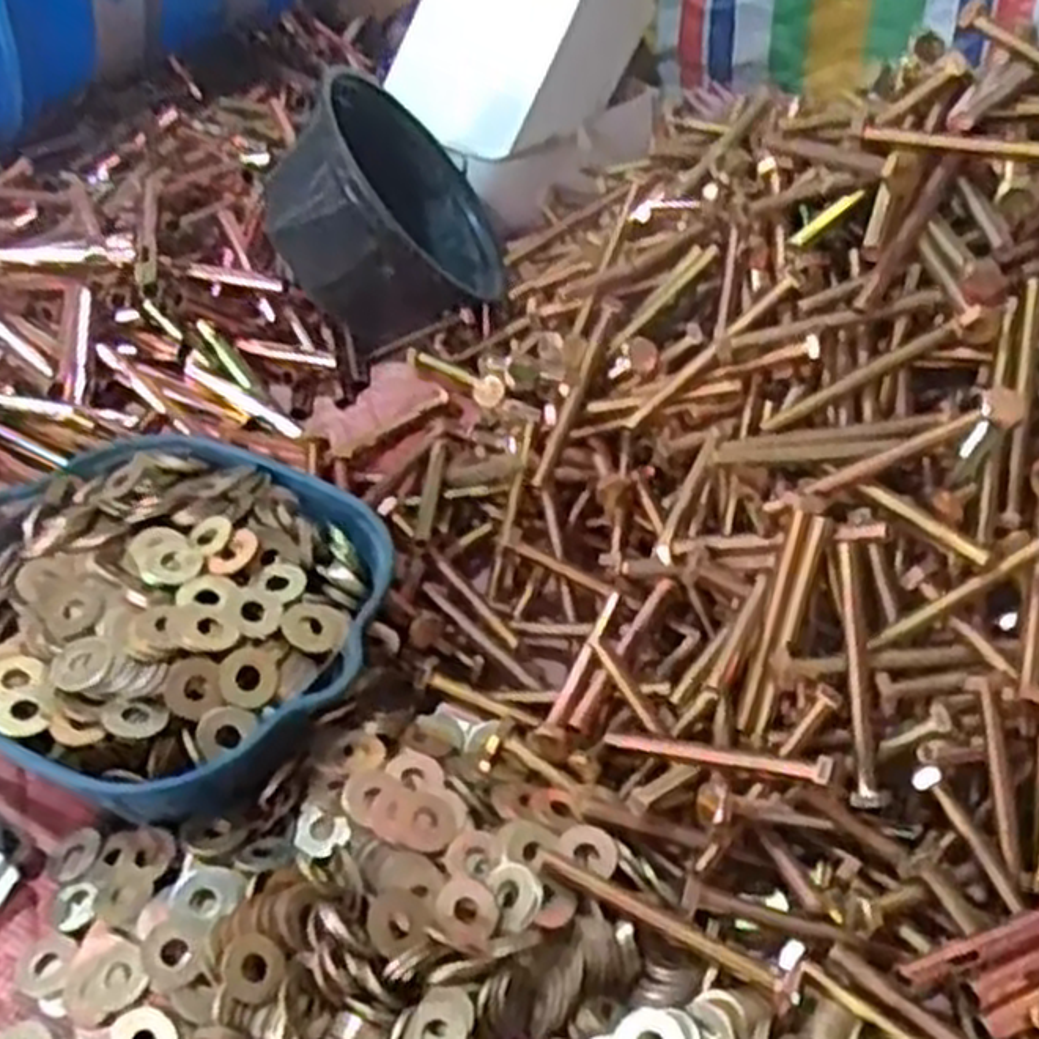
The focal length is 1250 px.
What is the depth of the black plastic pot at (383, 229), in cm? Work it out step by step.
Opposite edges: (319, 85), (502, 297)
Physical span ≈ 17.8 cm
Apparent span = √((502 - 319)² + (297 - 85)²) = 280 px
Depth = focal length × physical span / apparent span = 1250 × 17.8 / 280 = 79.5 cm
